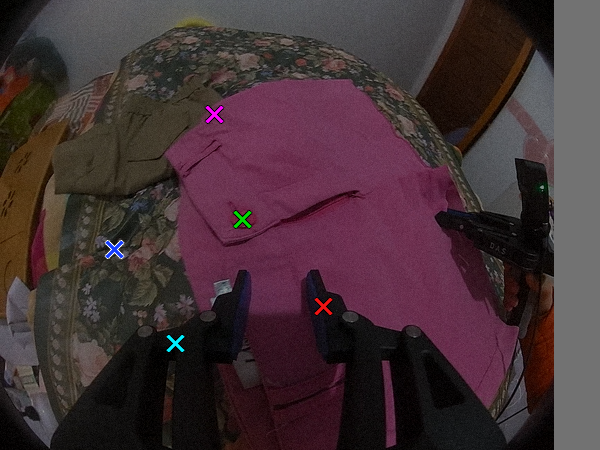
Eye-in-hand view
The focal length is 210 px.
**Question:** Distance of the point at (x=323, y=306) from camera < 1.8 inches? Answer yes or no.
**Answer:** No

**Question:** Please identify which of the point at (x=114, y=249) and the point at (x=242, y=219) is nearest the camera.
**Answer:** Should be the point at (x=242, y=219).

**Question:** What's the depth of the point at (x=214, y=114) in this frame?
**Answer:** 8.2 inches from the camera.

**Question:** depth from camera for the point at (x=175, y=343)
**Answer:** It's 2.4 inches away.

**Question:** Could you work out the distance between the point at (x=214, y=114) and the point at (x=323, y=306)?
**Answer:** It comes to 8.6 inches.

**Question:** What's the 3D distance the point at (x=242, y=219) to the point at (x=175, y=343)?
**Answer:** Roughly 3.6 inches.

